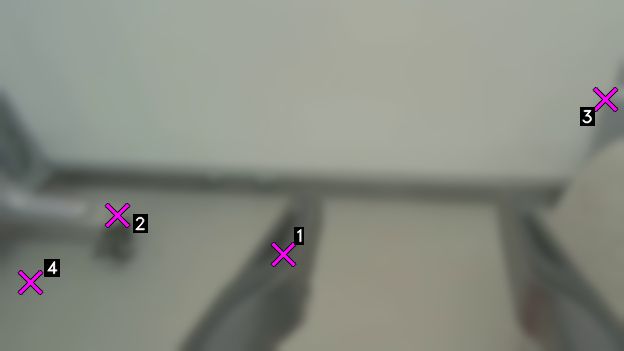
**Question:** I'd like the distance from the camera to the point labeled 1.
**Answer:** 9.3 cm

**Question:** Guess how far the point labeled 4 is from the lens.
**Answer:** 82.1 cm

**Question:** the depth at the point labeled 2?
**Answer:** 79.9 cm

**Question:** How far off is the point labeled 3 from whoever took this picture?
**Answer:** 56.4 cm

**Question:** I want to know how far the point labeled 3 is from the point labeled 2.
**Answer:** 78.1 cm

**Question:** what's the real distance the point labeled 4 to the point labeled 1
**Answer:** 87.8 cm

